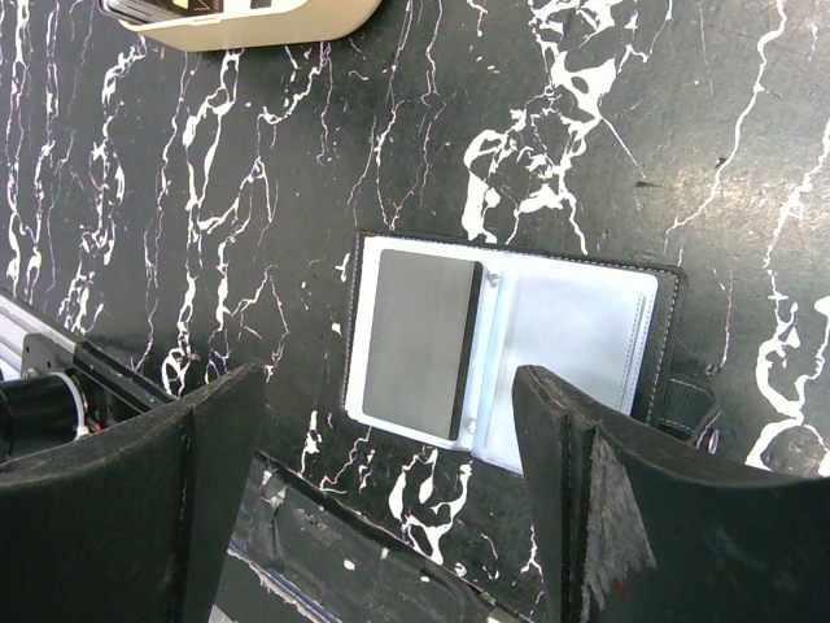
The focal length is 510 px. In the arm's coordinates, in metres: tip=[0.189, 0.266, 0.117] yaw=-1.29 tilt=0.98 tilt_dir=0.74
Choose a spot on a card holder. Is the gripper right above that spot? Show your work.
Card holder: pixel (571, 340)
Going straight down, the gripper lands at: (507, 347)
Gap right in the image ~ 0.028 m
Gap up in the image ~ 0.004 m
Image right, in the arm's axes = (cos(yaw), sin(yaw)) = (cos(-1.29), sin(-1.29)) = (0.277, -0.961)
Image up, in the arm's axes = (-sin(yaw), cos(yaw)) = (0.961, 0.277)
Move = gap right * image right + gap up * image up = 0.028 * (0.277, -0.961) + 0.004 * (0.961, 0.277) = (0.012, -0.026) m
Goal = tip + move = (0.189, 0.266) + (0.012, -0.026) = (0.201, 0.240) m
Distance to move = sqrt(0.012**2 + (-0.026)**2) = 0.029 m
Lined up (within 0.02 m)? 0.029 >= 0.02, so no
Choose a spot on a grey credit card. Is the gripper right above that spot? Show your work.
Grey credit card: pixel (413, 340)
Going straight down, the gripper lands at: (507, 347)
Gap right in the image ~ -0.047 m
Gap up in the image ~ 0.000 m
Image right, in the arm's axes = (cos(yaw), sin(yaw)) = (cos(-1.29), sin(-1.29)) = (0.277, -0.961)
Image up, in the arm's axes = (-sin(yaw), cos(yaw)) = (0.961, 0.277)
Move = gap right * image right + gap up * image up = -0.047 * (0.277, -0.961) + 0.000 * (0.961, 0.277) = (-0.013, 0.045) m
Goal = tip + move = (0.189, 0.266) + (-0.013, 0.045) = (0.176, 0.311) m
Distance to move = sqrt((-0.013)**2 + 0.045**2) = 0.047 m
Lined up (within 0.02 m)? 0.047 >= 0.02, so no
